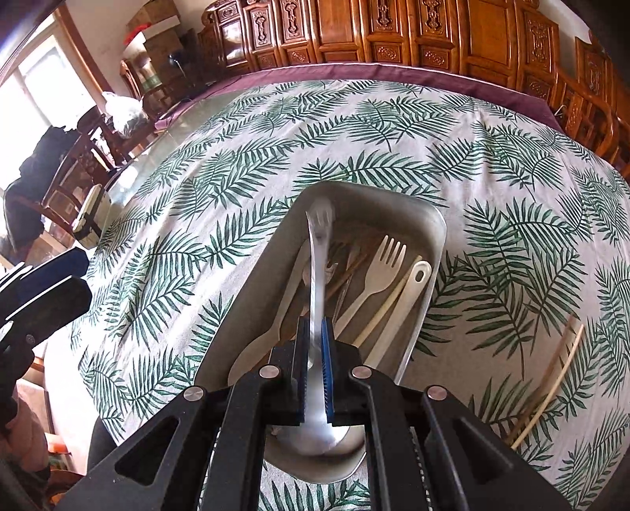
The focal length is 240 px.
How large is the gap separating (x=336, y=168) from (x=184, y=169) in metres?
0.297

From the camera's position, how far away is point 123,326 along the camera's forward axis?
0.242 m

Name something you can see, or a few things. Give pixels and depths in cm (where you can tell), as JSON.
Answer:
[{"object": "dark coat", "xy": [35, 173]}, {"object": "metal spoon", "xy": [317, 275], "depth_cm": 13.7}, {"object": "grey metal tray", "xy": [435, 232], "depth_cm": 16.8}]

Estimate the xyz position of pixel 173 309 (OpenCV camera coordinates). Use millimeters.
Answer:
(-159, 50, 239)

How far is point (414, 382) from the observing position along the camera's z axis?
0.157 m

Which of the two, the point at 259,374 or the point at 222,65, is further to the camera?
the point at 222,65

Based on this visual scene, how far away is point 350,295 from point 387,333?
0.148ft

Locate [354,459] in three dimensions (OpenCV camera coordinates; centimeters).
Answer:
(3.0, 14.2, 13.4)

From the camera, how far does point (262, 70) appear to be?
1081 millimetres

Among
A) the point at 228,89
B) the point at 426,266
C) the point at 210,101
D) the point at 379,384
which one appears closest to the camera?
the point at 379,384

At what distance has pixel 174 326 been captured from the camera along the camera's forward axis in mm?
228

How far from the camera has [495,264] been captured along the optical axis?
181 mm

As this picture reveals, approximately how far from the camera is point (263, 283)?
0.186 m

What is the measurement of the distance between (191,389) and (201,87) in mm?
1826

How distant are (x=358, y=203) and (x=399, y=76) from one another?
0.843 m

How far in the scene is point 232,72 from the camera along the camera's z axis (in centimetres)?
115.1

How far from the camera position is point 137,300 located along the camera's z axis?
0.850ft

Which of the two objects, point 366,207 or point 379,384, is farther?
point 366,207
